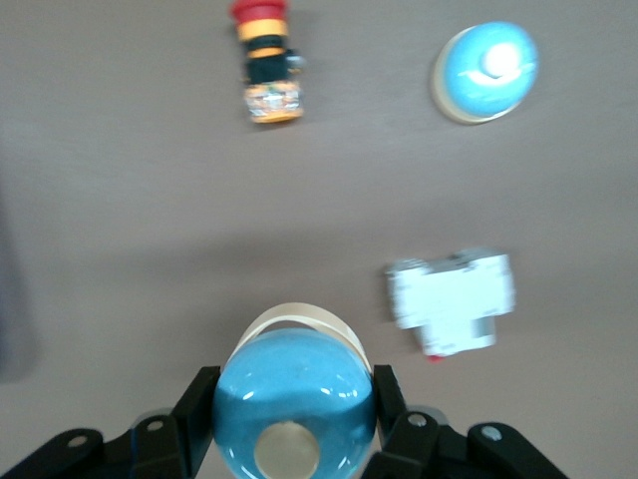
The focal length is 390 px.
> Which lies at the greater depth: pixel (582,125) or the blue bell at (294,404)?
pixel (582,125)
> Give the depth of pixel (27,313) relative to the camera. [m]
0.320 metres
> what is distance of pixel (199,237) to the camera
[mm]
304 millimetres
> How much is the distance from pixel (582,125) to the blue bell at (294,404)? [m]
0.294 metres
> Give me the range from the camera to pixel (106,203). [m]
0.302 metres
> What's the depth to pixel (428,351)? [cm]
28.1 centimetres
